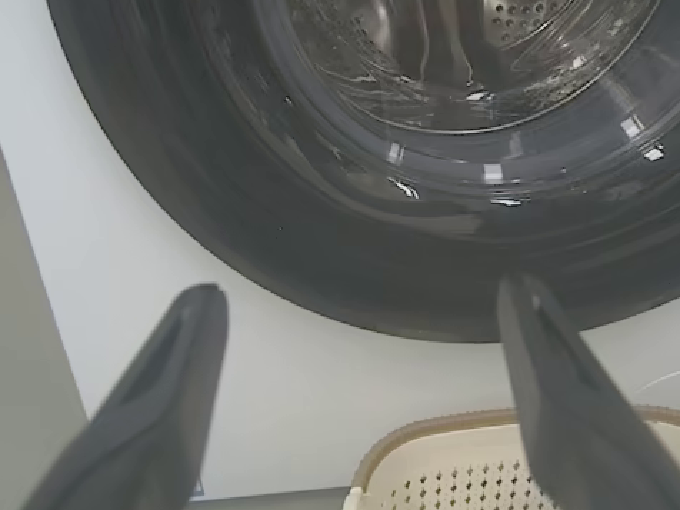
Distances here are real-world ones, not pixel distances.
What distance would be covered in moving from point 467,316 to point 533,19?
0.638 feet

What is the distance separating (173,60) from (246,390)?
0.853ft

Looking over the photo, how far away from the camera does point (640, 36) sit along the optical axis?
432 mm

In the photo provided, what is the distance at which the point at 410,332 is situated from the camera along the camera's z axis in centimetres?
46.1

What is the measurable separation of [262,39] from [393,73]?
8.8 centimetres

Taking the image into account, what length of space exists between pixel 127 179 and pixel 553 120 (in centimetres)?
27.6

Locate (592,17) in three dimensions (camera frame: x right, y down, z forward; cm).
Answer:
(16.0, -15.0, 43.0)

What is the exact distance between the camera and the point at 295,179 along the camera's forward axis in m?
0.411

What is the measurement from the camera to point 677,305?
517 millimetres

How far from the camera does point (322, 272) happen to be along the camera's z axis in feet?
1.430

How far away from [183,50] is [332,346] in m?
0.238

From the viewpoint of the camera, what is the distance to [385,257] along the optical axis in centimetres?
43.5

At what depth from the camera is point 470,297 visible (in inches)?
17.66

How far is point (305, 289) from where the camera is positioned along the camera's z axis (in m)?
0.441

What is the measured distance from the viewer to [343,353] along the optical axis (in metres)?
0.516

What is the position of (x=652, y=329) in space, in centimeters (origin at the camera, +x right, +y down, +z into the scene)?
(24.0, 5.8, 52.7)

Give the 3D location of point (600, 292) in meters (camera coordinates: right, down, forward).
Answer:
(0.168, 0.025, 0.445)

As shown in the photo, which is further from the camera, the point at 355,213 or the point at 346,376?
the point at 346,376

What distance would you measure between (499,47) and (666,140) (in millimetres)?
120
